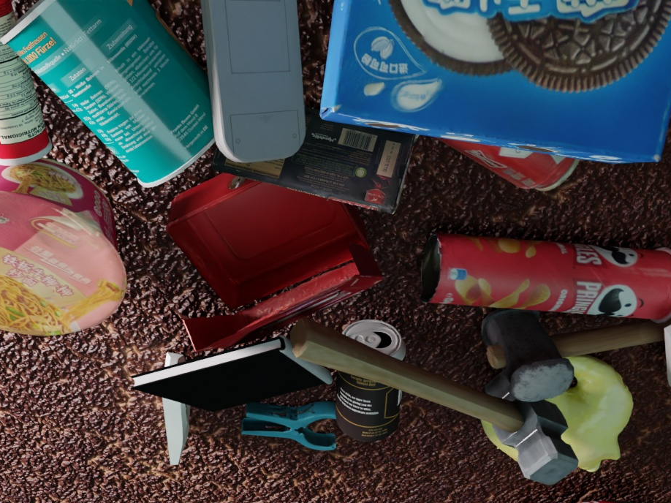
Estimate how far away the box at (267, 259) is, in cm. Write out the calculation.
Opposite edges: (182, 320), (367, 241)
Actual span ≈ 18.1 cm
Apparent span = √((367 - 182)² + (320 - 241)²) = 201 px
Focal length ≈ 670 px
Distance = focal length · actual span / apparent span = 670 · 18.1 / 201 = 60.3 cm
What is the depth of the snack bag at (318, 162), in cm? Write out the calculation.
Opposite edges: (215, 151), (400, 197)
Actual span ≈ 15.2 cm
Apparent span = √((400 - 215)² + (197 - 151)²) = 191 px
Distance = focal length · actual span / apparent span = 670 · 15.2 / 191 = 53.3 cm
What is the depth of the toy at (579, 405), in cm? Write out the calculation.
Opposite edges: (481, 420), (628, 420)
Actual span ≈ 16.9 cm
Apparent span = 628 - 481 = 147 px
Distance = focal length · actual span / apparent span = 670 · 16.9 / 147 = 77.0 cm
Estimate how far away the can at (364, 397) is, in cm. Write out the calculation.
Opposite edges: (374, 320), (364, 441)
Actual span ≈ 13.2 cm
Apparent span = √((374 - 364)² + (441 - 320)²) = 121 px
Distance = focal length · actual span / apparent span = 670 · 13.2 / 121 = 73.1 cm
